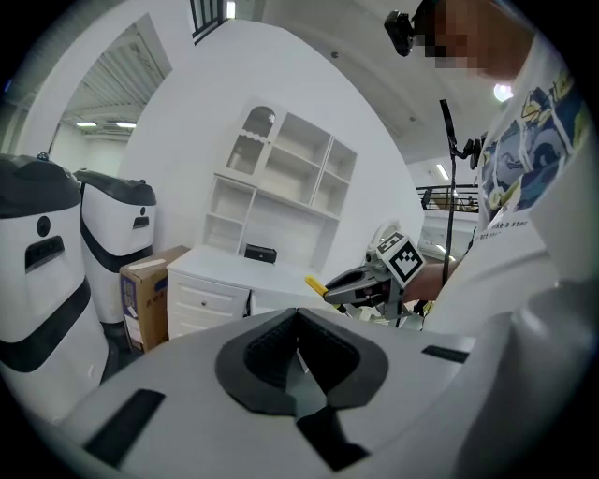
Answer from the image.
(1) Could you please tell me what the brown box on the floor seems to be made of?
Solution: It seems to be made of cardboard.
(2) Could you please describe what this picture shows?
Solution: A fisheye view shows a bright indoor space with a white desk and shelving unit, large white and black machines on the left, and a person on the right beside a gripper device with a black and white marker.
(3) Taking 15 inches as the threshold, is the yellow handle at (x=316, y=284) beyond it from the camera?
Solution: No.
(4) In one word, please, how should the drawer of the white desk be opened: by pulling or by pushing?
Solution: Pulling
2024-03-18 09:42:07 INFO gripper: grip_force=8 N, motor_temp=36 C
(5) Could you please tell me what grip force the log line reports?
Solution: The log line reports a grip force of 8 N.
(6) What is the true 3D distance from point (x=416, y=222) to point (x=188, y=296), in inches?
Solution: 110.4 inches.
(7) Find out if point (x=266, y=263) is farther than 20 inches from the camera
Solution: Yes.
